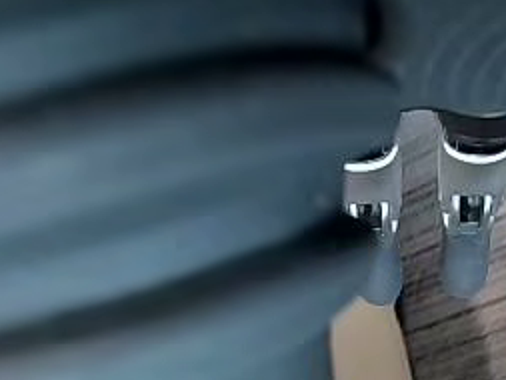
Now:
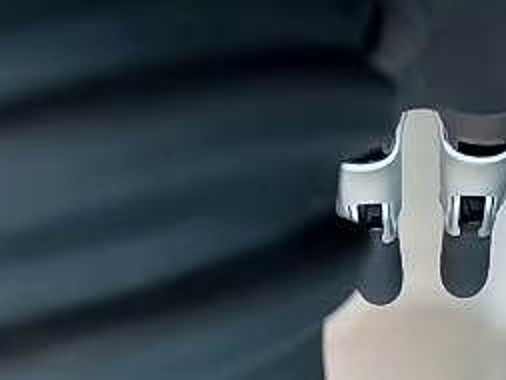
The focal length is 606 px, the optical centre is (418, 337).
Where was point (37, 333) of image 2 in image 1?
on the gripper
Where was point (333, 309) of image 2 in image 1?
on the gripper
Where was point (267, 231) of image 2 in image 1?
on the gripper
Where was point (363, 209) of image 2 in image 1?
on the gripper
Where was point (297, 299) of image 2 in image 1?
on the gripper
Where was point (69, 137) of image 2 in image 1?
on the gripper
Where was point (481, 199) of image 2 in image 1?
on the gripper
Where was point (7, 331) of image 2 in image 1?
on the gripper
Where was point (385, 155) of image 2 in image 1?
on the gripper
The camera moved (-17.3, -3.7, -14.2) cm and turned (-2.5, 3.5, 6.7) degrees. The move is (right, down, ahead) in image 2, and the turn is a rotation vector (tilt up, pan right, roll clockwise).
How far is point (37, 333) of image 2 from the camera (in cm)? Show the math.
In image 1: it moves with the camera, so can't triangulate
Depth: about 5.2 cm
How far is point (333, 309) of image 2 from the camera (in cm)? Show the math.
In image 1: it moves with the camera, so can't triangulate
Depth: about 6.6 cm
